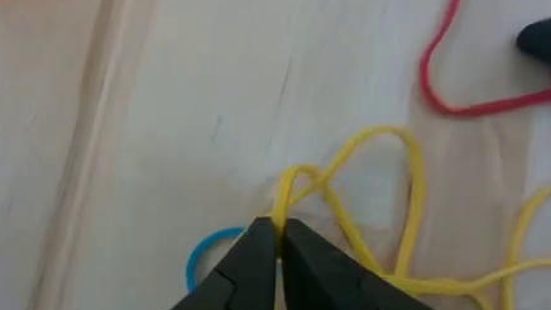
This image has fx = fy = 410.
Operator: Tell me which of pixel 28,243 and pixel 465,253 is more distant from the lens.
A. pixel 28,243 B. pixel 465,253
Robot: B
Operator: I want to know how far pixel 417,229 is from the camera.
A. 228mm B. 77mm C. 392mm D. 133mm
Robot: D
Operator: Tell me the distance from the camera to pixel 276,133.
A. 130mm B. 66mm
Robot: A
